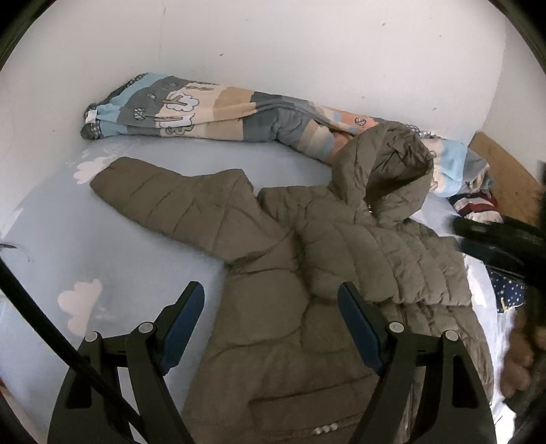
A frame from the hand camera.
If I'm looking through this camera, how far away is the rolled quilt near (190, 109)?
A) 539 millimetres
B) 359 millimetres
A) 539 millimetres
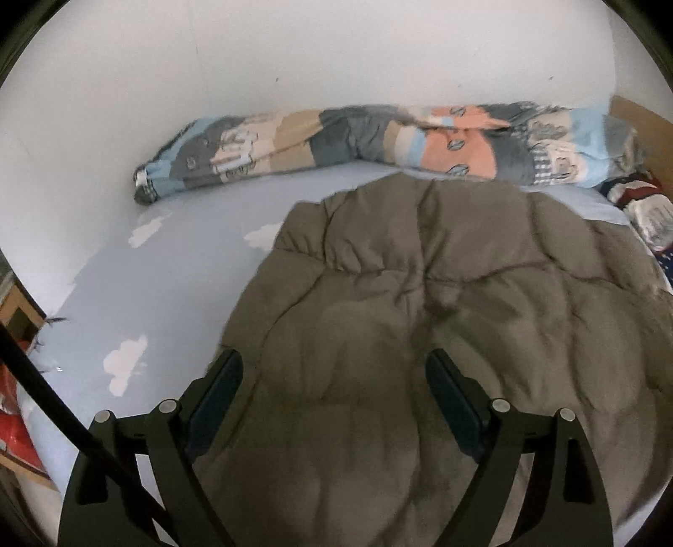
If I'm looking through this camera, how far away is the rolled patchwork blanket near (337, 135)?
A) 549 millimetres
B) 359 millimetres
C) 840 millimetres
A) 549 millimetres
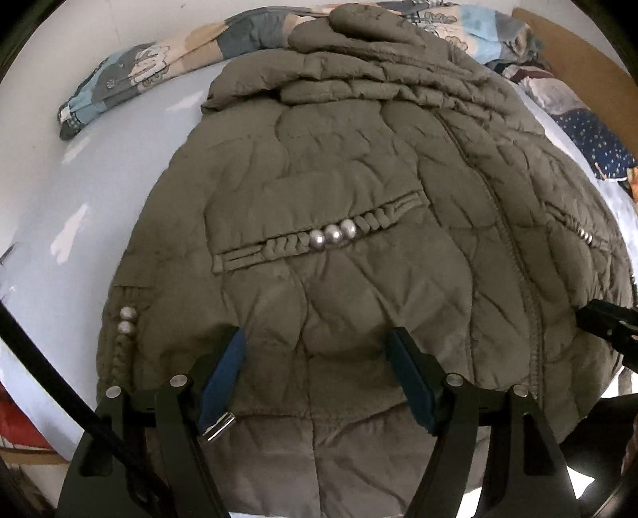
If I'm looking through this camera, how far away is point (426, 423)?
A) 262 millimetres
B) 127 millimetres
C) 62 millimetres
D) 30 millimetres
C) 62 millimetres
